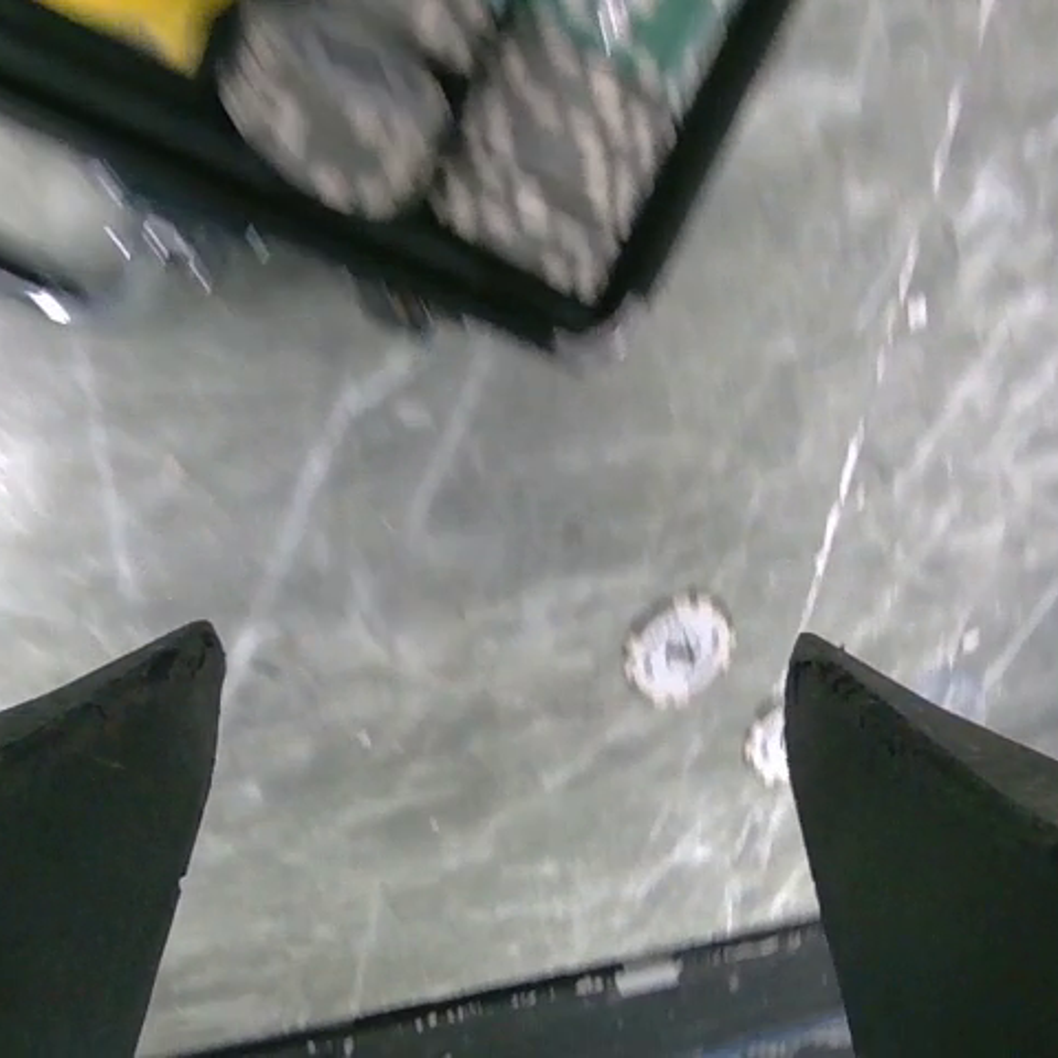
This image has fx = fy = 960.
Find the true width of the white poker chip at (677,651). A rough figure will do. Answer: about 4 centimetres
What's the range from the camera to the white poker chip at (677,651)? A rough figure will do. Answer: about 31 centimetres
